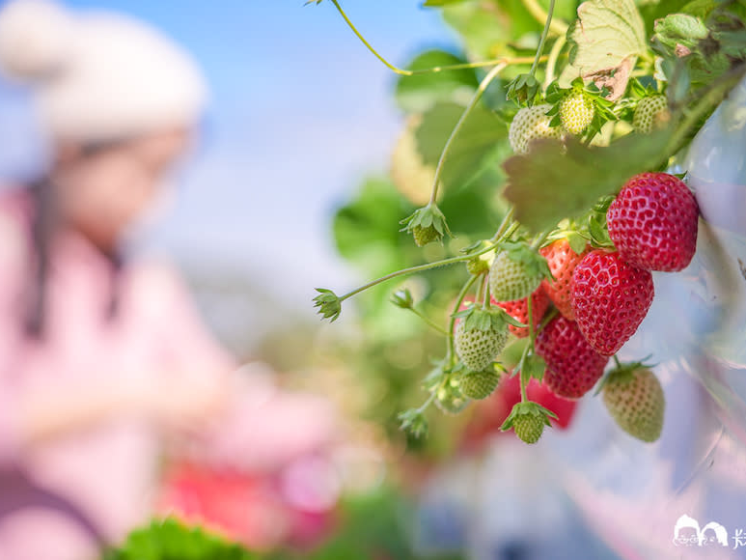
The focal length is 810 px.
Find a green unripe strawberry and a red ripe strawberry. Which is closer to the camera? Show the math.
Green unripe strawberry: at (635, 401), depth ≈ 32.5 cm
Red ripe strawberry: at (610, 299), depth ≈ 28.2 cm
Compare the depths: 28.2 < 32.5
Closer to the camera: red ripe strawberry
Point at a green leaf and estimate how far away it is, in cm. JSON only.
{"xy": [575, 175], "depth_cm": 24.5}
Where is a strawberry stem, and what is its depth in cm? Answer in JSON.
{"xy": [432, 266], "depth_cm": 28.3}
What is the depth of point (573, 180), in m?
0.245
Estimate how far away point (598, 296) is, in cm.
28.4
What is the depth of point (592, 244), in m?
0.301
